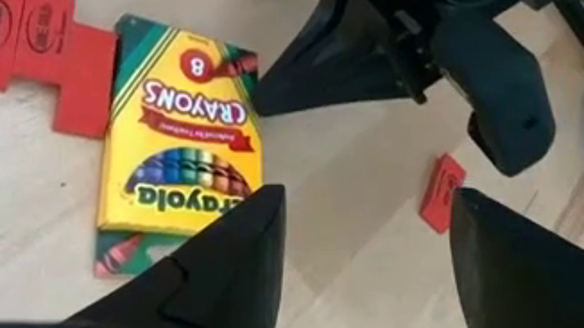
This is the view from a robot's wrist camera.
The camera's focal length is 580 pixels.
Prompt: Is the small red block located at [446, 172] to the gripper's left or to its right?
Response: I'm going with right.

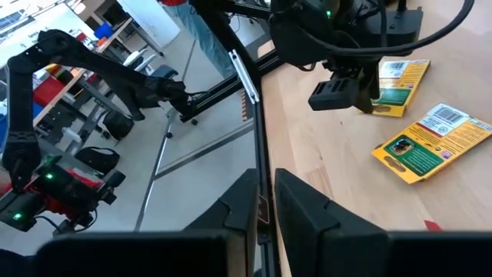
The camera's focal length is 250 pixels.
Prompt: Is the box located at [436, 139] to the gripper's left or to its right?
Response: I'm going with right.

